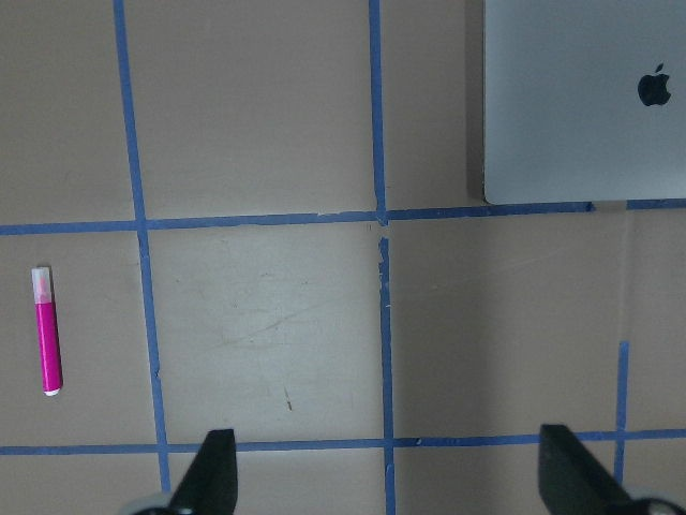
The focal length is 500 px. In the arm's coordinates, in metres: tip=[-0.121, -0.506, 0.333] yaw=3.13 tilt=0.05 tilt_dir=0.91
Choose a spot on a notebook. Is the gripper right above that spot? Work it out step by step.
Notebook: pixel (579, 96)
Where the gripper would land: (368, 269)
Offset right in the picture ~ 0.193 m
Offset up in the picture ~ 0.162 m
Picture right, in the arm's axes = (cos(yaw), sin(yaw)) = (cos(3.13), sin(3.13)) = (-1.000, 0.012)
Picture up, in the arm's axes = (-sin(yaw), cos(yaw)) = (-0.012, -1.000)
Move = offset right * picture right + offset up * picture up = 0.193 * (-1.000, 0.012) + 0.162 * (-0.012, -1.000) = (-0.195, -0.160) m
New position = tip + move = (-0.121, -0.506) + (-0.195, -0.160) = (-0.316, -0.666) m
Distance to move = sqrt((-0.195)**2 + (-0.160)**2) = 0.252 m
Lined up (within 0.02 m)? 0.252 >= 0.02, so no
